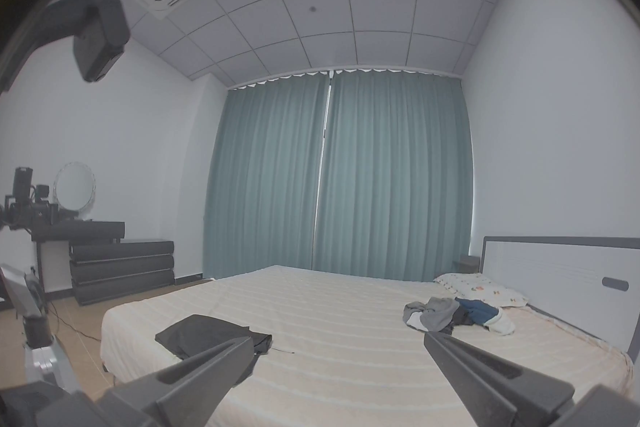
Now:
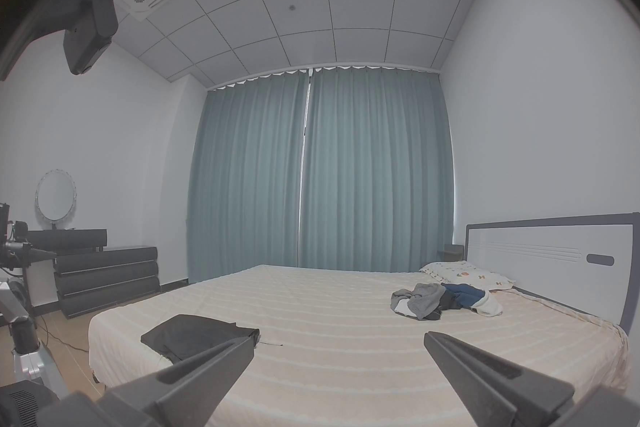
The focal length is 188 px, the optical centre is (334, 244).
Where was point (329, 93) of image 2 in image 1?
[349, 96]
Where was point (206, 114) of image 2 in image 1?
[226, 113]
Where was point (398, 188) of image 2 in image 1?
[416, 195]
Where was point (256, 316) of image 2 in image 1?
[269, 320]
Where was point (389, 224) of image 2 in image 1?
[405, 231]
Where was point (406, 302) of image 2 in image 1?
[419, 315]
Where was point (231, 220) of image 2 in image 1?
[247, 218]
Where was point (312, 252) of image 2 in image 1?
[327, 255]
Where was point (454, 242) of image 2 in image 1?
[470, 253]
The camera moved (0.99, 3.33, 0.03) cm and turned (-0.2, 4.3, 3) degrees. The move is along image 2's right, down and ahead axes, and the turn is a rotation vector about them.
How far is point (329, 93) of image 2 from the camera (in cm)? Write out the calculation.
Same point in image 1: (349, 96)
Lens distortion: too large to triangulate
Estimated depth ≈ 191.4 cm
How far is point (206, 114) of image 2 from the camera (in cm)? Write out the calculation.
Same point in image 1: (226, 113)
Lens distortion: too large to triangulate
Estimated depth ≈ 208.0 cm
